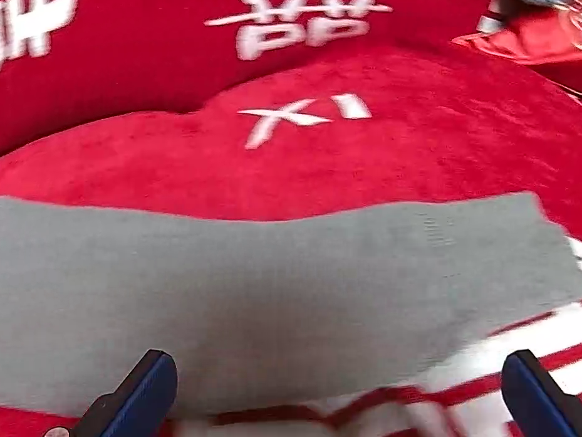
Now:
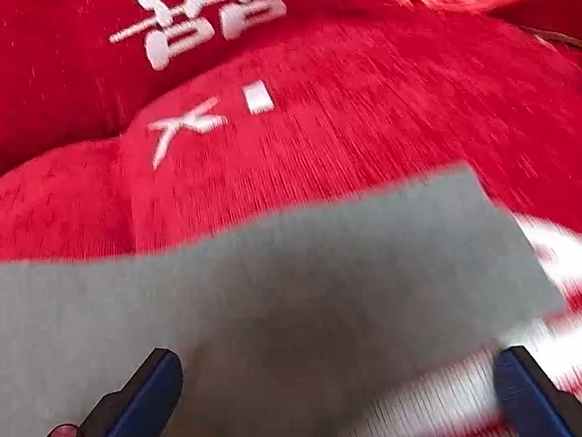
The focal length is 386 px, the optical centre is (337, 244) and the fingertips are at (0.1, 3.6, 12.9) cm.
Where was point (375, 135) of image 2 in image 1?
[458, 157]
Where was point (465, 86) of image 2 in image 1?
[519, 129]
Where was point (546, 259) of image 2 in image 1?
out of view
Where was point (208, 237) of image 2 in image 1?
[331, 215]
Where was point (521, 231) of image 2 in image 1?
[565, 242]
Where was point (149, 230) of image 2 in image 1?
[258, 201]
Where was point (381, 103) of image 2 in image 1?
[458, 131]
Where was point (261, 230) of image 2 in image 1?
[382, 216]
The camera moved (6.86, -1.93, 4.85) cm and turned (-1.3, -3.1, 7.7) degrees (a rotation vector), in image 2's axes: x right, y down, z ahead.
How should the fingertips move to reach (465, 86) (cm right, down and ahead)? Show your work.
Match in image 1: (519, 129)
Lens distortion: too large to triangulate
Estimated depth ~ 22.2 cm
Right of the camera ~ 8.2 cm
Down from the camera ~ -10.1 cm
From the fingertips = (right, down, depth) - fingertips = (8.2, -10.1, 22.2) - (0.1, 3.6, 12.9) = (8.1, -13.7, 9.3) cm
Between the fingers? no
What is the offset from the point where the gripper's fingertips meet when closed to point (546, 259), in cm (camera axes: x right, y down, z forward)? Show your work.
Match in image 1: out of view, so can't triangulate
Estimated depth ~ 13.6 cm
Right of the camera ~ 8.2 cm
Down from the camera ~ 0.6 cm
From the fingertips = (right, down, depth) - fingertips = (8.2, 0.6, 13.6) - (0.1, 3.6, 12.9) = (8.1, -3.0, 0.7) cm
Between the fingers? no
